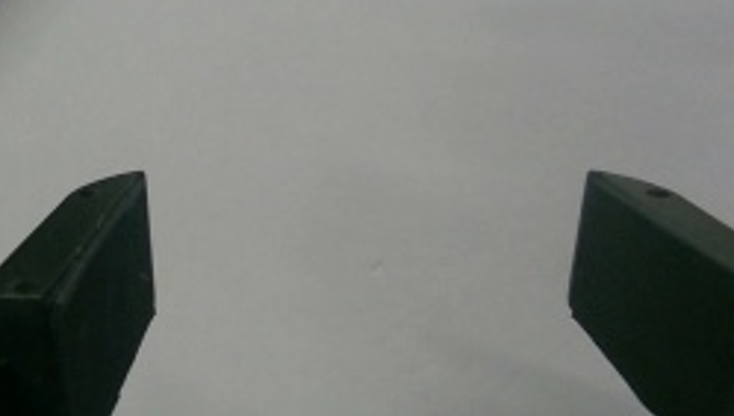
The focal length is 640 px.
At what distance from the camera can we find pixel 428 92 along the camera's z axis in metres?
0.20

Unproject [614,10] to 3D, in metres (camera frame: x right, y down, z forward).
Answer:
(0.072, -0.058, 0.193)

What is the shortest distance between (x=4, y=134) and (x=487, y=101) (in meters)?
0.21

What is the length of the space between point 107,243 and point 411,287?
109mm

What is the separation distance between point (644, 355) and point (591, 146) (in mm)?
96

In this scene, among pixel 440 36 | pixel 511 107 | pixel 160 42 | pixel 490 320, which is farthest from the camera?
pixel 160 42

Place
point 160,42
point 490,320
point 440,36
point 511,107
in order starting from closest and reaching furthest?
point 490,320 → point 511,107 → point 440,36 → point 160,42

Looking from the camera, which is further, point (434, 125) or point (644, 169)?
point (434, 125)

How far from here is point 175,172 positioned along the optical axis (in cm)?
22.5

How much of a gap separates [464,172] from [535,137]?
0.071 ft

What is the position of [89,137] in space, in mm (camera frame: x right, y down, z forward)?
(-113, -29, 250)

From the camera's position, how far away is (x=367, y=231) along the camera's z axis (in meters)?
0.19

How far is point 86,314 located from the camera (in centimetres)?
7.1

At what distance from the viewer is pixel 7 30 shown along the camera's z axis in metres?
0.31

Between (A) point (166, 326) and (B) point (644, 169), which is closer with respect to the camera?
(B) point (644, 169)

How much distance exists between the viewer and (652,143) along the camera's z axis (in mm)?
172

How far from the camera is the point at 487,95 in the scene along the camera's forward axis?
195 mm

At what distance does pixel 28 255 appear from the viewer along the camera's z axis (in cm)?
7.1

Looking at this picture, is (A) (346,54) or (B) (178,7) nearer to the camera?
(A) (346,54)

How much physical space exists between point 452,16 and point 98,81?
0.15 meters

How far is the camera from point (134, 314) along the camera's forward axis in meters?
0.09

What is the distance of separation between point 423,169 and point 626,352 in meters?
0.10

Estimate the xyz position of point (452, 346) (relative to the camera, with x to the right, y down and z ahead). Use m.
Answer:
(0.021, 0.035, 0.166)
